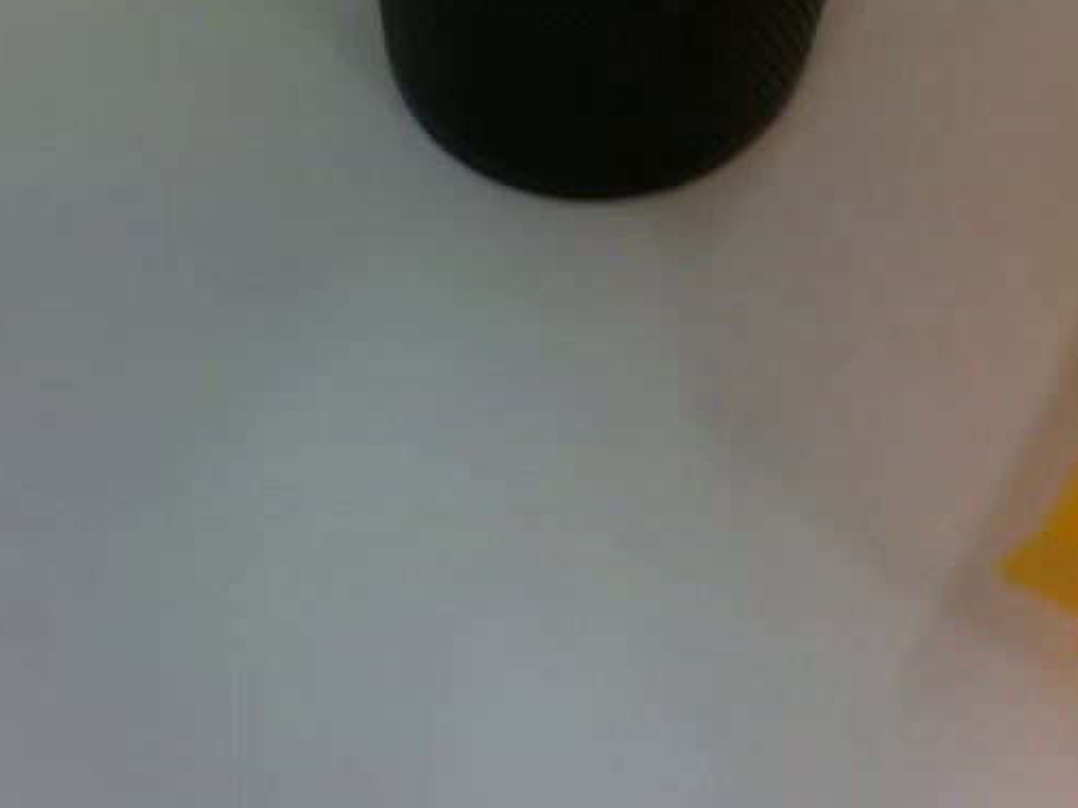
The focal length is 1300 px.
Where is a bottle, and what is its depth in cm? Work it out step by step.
Location: (577, 87)
Edges: (400, 88), (793, 88)
Span in pixels = 793 - 400 = 393 px
Real span ≈ 7.0 cm
Depth = focal length × real span / span in pixels = 1300 × 7.0 / 393 = 23.2 cm
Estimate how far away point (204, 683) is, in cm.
21.8
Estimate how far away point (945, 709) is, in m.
0.208
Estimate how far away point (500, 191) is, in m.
0.241
